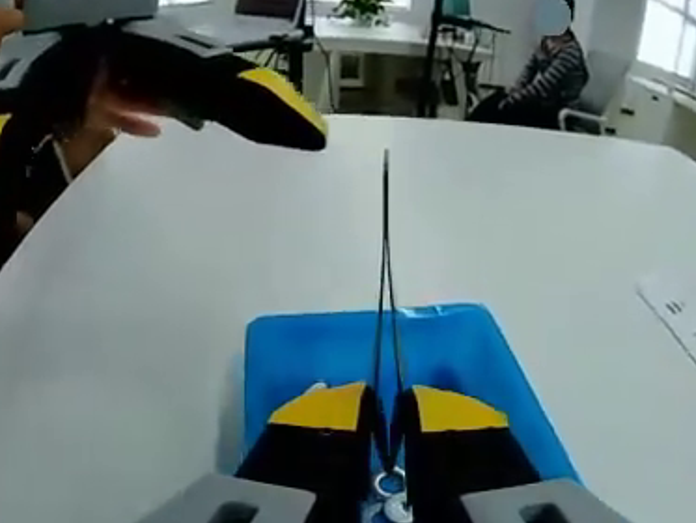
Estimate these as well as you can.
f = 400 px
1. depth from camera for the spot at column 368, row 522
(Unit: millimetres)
151 millimetres
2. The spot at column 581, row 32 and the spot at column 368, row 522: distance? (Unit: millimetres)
4295 millimetres
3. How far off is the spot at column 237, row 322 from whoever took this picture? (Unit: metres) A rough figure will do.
0.25 metres
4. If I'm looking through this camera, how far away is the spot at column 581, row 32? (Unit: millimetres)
2920 millimetres
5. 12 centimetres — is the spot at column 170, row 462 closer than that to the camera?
no
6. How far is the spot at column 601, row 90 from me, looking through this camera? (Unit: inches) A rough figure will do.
66 inches
